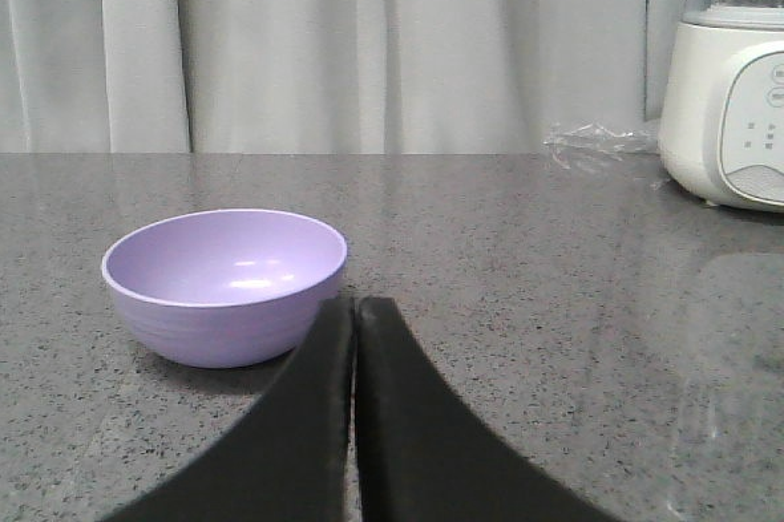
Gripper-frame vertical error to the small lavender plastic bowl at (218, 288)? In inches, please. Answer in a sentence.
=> The up/down offset of the small lavender plastic bowl at (218, 288) from the tool axis, in the gripper frame, is 5.5 in down.
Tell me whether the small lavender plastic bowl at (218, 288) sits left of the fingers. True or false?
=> true
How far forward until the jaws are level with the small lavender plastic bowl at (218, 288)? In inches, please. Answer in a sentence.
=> To be level with the small lavender plastic bowl at (218, 288), the gripper must still advance 10.3 in.
